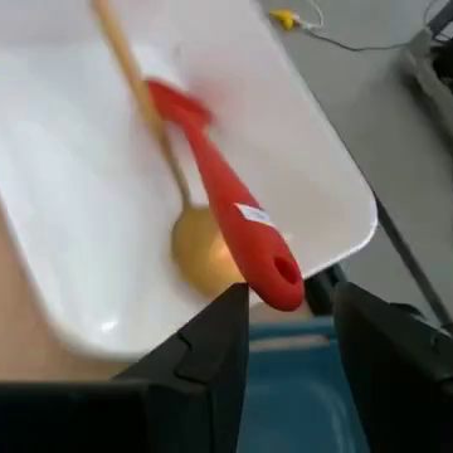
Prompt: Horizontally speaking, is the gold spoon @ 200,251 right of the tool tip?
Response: no

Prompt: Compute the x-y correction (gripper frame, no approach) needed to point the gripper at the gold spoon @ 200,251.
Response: left: 1.4 inches, then down: 0.9 inches

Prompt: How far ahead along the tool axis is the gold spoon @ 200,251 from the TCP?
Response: roughly 3.4 inches

